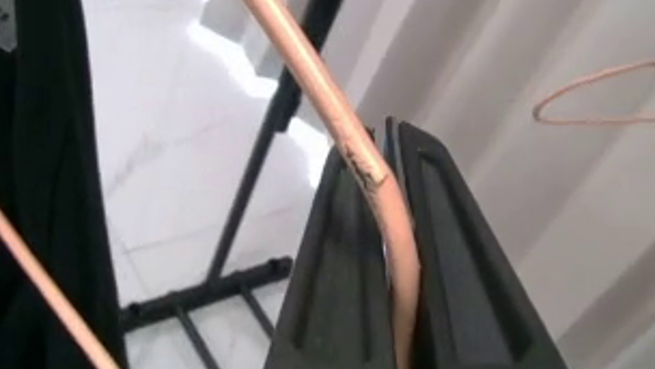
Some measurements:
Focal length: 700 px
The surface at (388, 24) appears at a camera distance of 1.442 m.
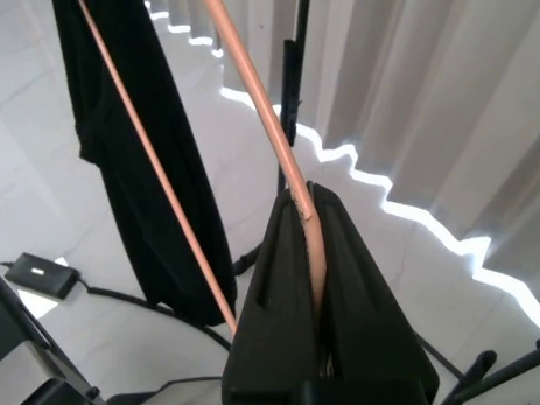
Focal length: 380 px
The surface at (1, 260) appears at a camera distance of 1.258 m.
